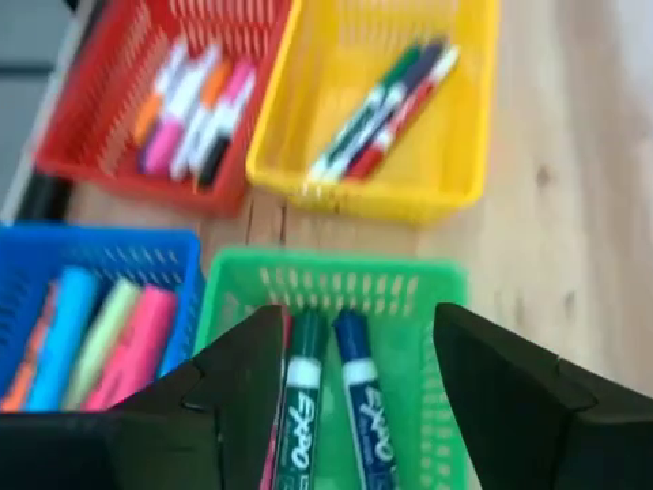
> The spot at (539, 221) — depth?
0.253 m
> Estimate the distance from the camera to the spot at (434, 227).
0.259 m
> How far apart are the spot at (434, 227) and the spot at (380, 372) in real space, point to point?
0.089 m
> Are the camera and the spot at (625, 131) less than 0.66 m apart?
yes
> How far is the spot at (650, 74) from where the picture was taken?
0.280 m
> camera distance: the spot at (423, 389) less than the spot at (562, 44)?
yes
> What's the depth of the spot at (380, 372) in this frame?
0.229 m
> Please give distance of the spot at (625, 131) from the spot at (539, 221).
0.083 m
